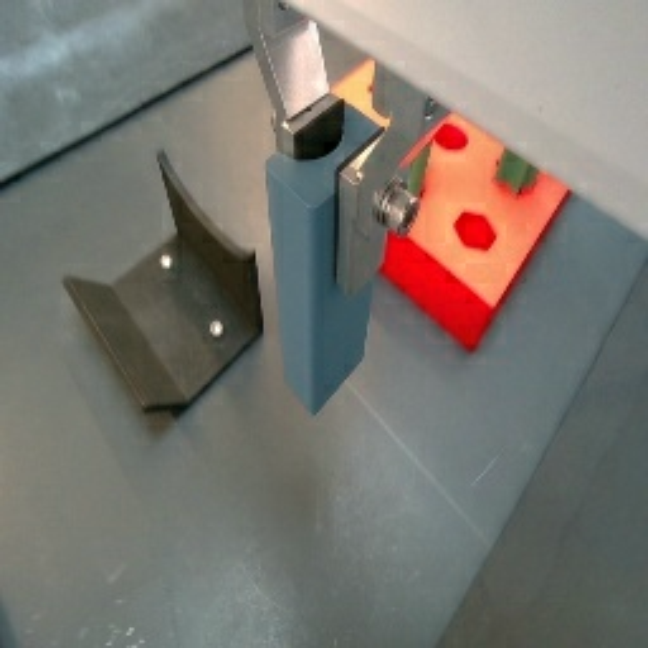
the point at (512, 24) range from camera: 6.2cm
the point at (155, 434) z distance from camera: 29.6cm
depth to the point at (484, 201): 34.1cm
camera range to the point at (431, 393): 31.6cm
depth at the point at (67, 388): 31.0cm
measured depth of the point at (530, 140): 6.6cm
